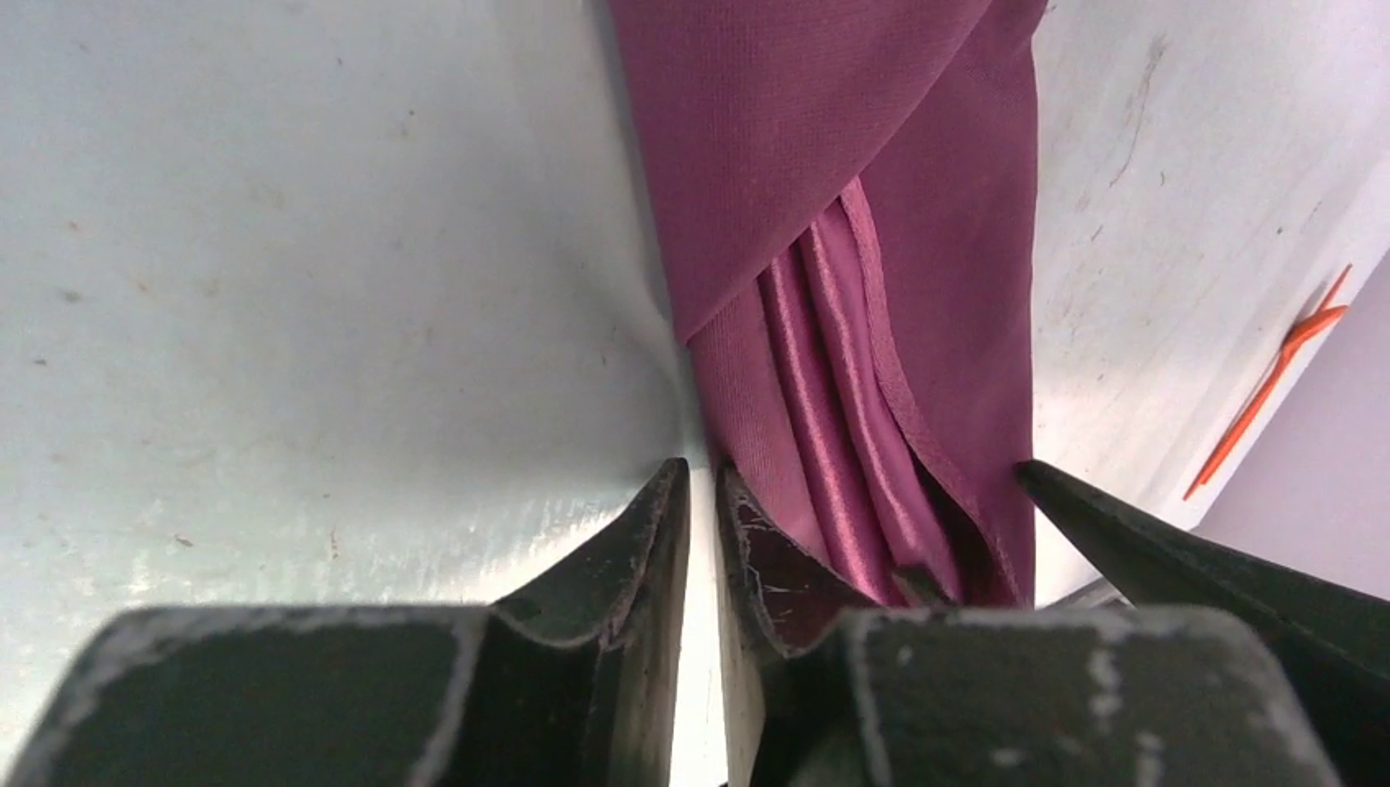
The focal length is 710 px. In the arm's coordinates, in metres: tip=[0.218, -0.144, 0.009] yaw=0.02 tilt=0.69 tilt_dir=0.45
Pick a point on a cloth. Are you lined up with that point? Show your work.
Cloth: at (836, 113)
Going straight down, the gripper lands at: (679, 469)
Gap right in the picture ≈ 0.024 m
Gap up in the picture ≈ 0.072 m
Picture right, in the arm's axes = (cos(yaw), sin(yaw)) = (cos(0.02), sin(0.02)) = (1.000, 0.020)
Picture up, in the arm's axes = (-sin(yaw), cos(yaw)) = (-0.020, 1.000)
Move = gap right × picture right + gap up × picture up = 0.024 × (1.000, 0.020) + 0.072 × (-0.020, 1.000) = (0.023, 0.072) m
Target = tip + move = (0.218, -0.144) + (0.023, 0.072) = (0.241, -0.072) m
Distance to move = √(0.023² + 0.072²) = 0.076 m
Lined up (within 0.02 m)? 0.076 ≥ 0.02, so no
